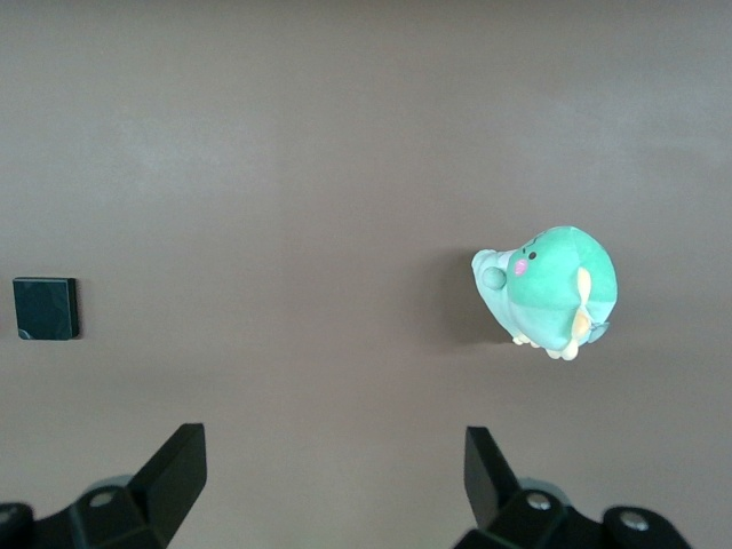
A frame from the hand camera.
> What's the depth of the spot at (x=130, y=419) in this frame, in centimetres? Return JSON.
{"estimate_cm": 63}
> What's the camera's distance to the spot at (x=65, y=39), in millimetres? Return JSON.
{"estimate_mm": 552}
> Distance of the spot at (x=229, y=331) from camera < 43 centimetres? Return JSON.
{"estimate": false}
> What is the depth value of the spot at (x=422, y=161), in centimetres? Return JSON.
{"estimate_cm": 57}
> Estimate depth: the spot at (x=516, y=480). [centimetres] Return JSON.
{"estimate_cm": 12}
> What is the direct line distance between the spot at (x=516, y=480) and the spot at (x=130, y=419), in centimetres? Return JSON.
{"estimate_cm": 65}
